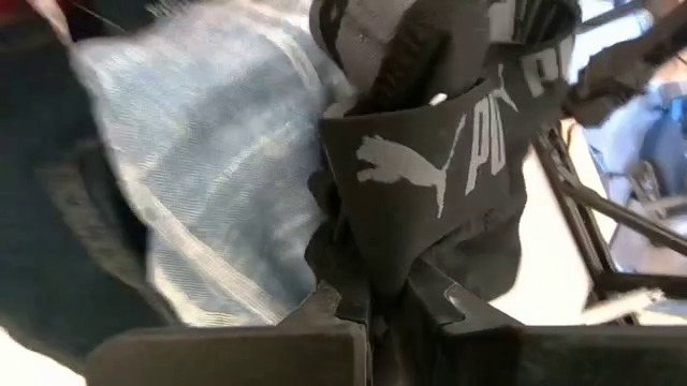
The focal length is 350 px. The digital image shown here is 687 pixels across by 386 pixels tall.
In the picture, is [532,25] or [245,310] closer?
[245,310]

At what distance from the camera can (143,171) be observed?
0.310ft

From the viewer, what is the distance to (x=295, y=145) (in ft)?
0.38

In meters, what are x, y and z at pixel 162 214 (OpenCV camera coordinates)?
(-0.053, 0.005, 0.100)

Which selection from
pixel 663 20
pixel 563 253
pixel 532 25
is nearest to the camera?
pixel 532 25

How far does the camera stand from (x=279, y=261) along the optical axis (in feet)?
0.39

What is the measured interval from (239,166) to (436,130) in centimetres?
6.1

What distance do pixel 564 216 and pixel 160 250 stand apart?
0.73 meters

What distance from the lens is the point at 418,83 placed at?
82 millimetres

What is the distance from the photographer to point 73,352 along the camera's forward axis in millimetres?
199

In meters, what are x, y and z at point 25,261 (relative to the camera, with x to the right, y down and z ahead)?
(-0.174, 0.035, 0.186)

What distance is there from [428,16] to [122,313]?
8.97 inches

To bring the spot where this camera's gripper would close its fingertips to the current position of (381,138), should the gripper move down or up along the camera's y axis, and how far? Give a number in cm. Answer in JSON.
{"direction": "up", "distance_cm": 3.1}

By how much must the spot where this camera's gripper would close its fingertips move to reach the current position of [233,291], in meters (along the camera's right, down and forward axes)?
(-0.047, 0.012, 0.004)

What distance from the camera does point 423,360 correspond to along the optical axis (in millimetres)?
66

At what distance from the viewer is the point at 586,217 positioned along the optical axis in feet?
2.16

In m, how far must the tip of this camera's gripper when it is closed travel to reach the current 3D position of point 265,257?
0.04

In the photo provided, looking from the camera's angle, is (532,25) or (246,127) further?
(532,25)

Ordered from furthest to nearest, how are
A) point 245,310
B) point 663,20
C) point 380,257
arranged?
point 663,20, point 245,310, point 380,257

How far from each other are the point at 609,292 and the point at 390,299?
758 millimetres

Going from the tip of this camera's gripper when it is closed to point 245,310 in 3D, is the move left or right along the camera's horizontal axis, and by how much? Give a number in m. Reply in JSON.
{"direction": "left", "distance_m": 0.045}

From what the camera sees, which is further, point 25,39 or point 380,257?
point 25,39

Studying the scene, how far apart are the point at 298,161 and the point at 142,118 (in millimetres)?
47

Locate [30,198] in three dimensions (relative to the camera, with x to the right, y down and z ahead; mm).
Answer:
(-171, 1, 186)

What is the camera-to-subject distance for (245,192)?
0.11 meters

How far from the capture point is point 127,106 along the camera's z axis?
0.298ft

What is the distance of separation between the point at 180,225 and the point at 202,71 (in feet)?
0.15
